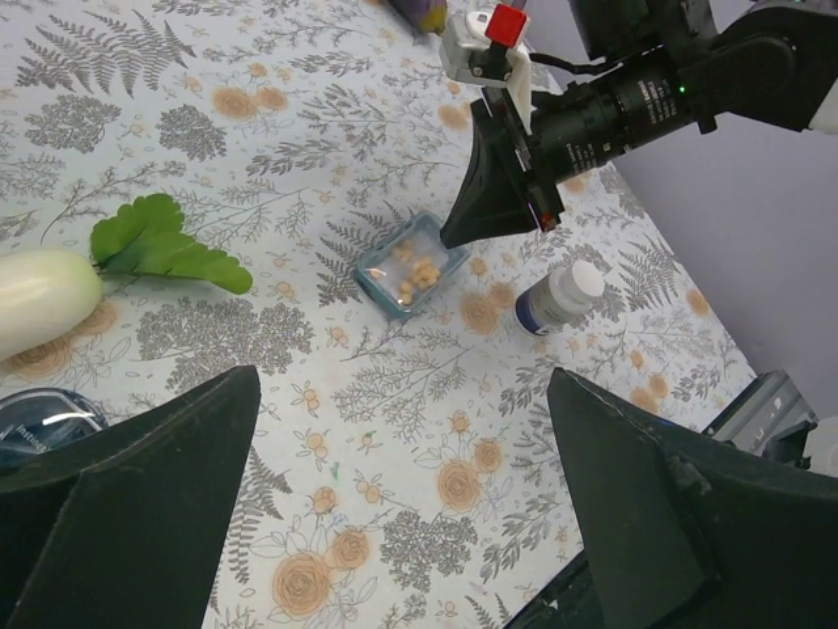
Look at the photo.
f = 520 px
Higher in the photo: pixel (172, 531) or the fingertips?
the fingertips

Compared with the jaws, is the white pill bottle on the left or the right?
right

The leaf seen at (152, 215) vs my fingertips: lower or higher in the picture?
higher

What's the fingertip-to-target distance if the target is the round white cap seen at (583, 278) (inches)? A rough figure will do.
14 inches

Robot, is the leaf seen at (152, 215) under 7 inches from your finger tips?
no

